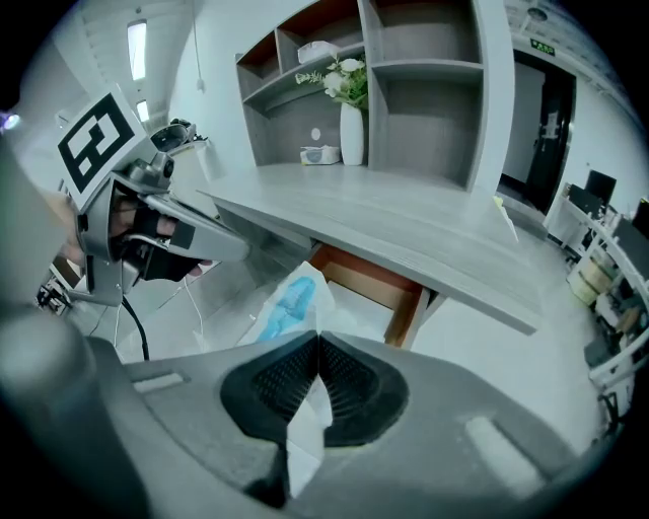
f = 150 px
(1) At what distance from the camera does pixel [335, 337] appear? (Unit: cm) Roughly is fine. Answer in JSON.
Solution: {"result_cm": 9}
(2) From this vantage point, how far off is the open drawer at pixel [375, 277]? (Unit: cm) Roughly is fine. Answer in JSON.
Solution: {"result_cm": 25}
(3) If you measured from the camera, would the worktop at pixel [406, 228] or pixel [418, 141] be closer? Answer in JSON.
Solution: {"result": "worktop at pixel [406, 228]"}
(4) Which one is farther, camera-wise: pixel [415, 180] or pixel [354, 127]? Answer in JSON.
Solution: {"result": "pixel [354, 127]"}
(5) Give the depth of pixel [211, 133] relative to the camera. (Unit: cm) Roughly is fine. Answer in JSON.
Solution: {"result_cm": 100}
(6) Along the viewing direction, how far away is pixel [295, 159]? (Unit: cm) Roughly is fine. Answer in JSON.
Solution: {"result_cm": 65}
